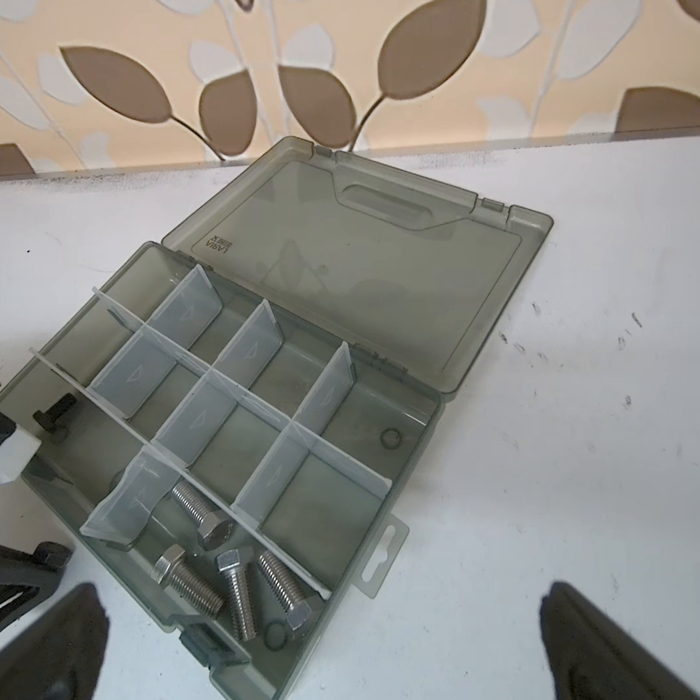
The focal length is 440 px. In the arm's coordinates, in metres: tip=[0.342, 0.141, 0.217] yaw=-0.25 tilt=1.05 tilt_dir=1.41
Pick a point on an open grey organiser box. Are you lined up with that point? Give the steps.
Open grey organiser box: pixel (277, 696)
Spot straight below the gripper: (375, 640)
Offset right in the picture ≈ -0.048 m
Offset up in the picture ≈ -0.023 m
Picture right, in the arm's axes = (cos(yaw), sin(yaw)) = (cos(-0.25), sin(-0.25)) = (0.969, -0.247)
Picture up, in the arm's axes = (-sin(yaw), cos(yaw)) = (0.247, 0.969)
Move = offset right · picture right + offset up · picture up = -0.048 · (0.969, -0.247) + (-0.023) · (0.247, 0.969) = (-0.052, -0.010) m
Target = tip + move = (0.342, 0.141) + (-0.052, -0.010) = (0.290, 0.131) m
Length of the move = √((-0.052)² + (-0.010)²) = 0.053 m
Lined up (within 0.02 m)? 0.053 ≥ 0.02, so no
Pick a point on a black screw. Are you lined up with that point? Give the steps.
Black screw: pixel (54, 415)
Spot straight below the gripper: (375, 640)
Offset right in the picture ≈ -0.257 m
Offset up in the picture ≈ 0.154 m
Picture right, in the arm's axes = (cos(yaw), sin(yaw)) = (cos(-0.25), sin(-0.25)) = (0.969, -0.247)
Picture up, in the arm's axes = (-sin(yaw), cos(yaw)) = (0.247, 0.969)
Move = offset right · picture right + offset up · picture up = -0.257 · (0.969, -0.247) + 0.154 · (0.247, 0.969) = (-0.211, 0.213) m
Target = tip + move = (0.342, 0.141) + (-0.211, 0.213) = (0.131, 0.354) m
Length of the move = √((-0.211)² + 0.213²) = 0.300 m
Lined up (within 0.02 m)? 0.300 ≥ 0.02, so no
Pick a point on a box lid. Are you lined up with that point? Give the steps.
Box lid: pixel (359, 280)
Spot straight below the gripper: (375, 640)
Offset right in the picture ≈ 0.005 m (measured in the arm's xy plane; from this camera angle, the point appears left of the landing spot)
Offset up in the picture ≈ 0.257 m
Picture right, in the arm's axes = (cos(yaw), sin(yaw)) = (cos(-0.25), sin(-0.25)) = (0.969, -0.247)
Picture up, in the arm's axes = (-sin(yaw), cos(yaw)) = (0.247, 0.969)
Move = offset right · picture right + offset up · picture up = 0.005 · (0.969, -0.247) + 0.257 · (0.247, 0.969) = (0.068, 0.248) m
Target = tip + move = (0.342, 0.141) + (0.068, 0.248) = (0.410, 0.389) m
Length of the move = √(0.068² + 0.248²) = 0.257 m
Lined up (within 0.02 m)? 0.257 ≥ 0.02, so no
